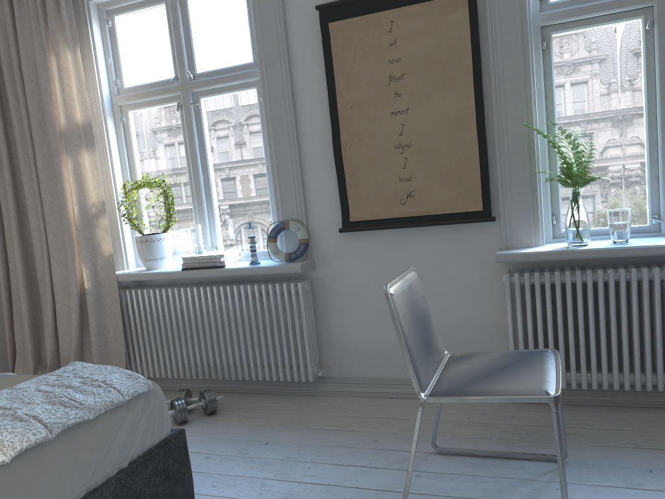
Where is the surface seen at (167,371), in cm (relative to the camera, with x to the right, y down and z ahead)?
(-99, 67, 344)

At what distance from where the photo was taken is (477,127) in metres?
2.68

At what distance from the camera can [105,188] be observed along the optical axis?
3513mm

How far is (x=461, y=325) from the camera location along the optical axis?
114 inches

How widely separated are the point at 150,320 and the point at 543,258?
221 centimetres

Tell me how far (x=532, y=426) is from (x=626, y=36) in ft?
5.81

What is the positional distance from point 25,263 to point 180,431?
202 cm

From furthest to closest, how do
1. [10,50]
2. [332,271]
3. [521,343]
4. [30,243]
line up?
[30,243], [10,50], [332,271], [521,343]

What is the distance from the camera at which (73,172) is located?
328 cm

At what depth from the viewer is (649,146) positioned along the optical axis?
2567 mm

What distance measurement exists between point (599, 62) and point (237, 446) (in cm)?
240

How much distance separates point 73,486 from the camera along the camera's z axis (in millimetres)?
1579

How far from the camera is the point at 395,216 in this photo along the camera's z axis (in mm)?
2887

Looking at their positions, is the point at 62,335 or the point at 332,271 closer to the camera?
the point at 332,271

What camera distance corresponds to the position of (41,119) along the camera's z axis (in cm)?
333

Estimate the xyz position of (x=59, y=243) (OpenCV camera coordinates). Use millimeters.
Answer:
(-1615, -99, 3406)

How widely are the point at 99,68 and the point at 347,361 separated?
7.40ft

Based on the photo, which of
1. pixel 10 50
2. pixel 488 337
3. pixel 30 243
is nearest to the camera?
pixel 488 337

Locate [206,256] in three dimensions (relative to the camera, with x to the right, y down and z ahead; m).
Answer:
(-0.69, -0.02, 3.17)

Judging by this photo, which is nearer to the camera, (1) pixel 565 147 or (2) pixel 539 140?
(1) pixel 565 147

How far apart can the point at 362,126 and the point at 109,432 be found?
1832 millimetres

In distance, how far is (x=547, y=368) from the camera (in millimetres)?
1905
